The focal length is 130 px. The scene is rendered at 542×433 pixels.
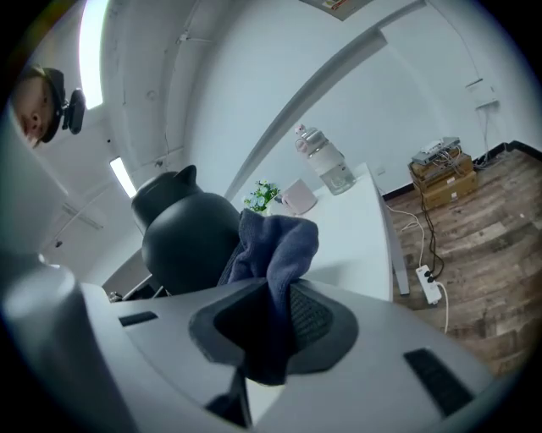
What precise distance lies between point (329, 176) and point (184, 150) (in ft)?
11.815

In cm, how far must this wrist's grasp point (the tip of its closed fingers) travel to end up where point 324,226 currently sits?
16.7

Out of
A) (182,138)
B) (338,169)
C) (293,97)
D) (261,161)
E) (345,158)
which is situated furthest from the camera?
(182,138)

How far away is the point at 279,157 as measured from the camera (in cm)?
168.5

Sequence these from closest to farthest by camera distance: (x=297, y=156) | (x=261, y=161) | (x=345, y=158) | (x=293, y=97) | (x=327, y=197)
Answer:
(x=327, y=197)
(x=293, y=97)
(x=345, y=158)
(x=297, y=156)
(x=261, y=161)

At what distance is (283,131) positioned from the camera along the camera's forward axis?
1435 mm

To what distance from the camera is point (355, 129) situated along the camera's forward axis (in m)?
1.042

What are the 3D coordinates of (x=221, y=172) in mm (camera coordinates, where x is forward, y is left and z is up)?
(2338, 1054, 818)

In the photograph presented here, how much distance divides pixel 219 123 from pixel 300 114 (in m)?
1.253

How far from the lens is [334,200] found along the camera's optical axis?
11.79 inches

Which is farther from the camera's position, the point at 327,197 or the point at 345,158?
the point at 345,158

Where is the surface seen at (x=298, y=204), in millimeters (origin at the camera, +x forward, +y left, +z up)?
(374, -70, 30)

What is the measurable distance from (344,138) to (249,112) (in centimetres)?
118.4

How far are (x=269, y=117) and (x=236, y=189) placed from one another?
5.345 ft

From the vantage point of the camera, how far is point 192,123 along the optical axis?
191.0cm

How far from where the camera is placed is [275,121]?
1.305 m

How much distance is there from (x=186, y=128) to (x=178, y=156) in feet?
2.968

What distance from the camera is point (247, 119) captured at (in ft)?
4.667

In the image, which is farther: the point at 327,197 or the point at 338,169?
the point at 327,197

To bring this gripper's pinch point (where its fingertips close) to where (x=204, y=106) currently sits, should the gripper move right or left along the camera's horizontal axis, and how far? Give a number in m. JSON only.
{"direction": "left", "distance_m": 1.145}

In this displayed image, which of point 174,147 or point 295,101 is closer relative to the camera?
point 295,101

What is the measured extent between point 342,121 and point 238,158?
5.085 feet

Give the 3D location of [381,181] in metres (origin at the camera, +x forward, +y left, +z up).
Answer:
(1.183, -1.211, 0.377)

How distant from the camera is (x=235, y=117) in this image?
148.4 cm

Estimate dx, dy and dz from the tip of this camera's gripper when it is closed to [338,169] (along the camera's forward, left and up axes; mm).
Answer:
(174, -160, 162)

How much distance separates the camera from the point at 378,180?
1201mm
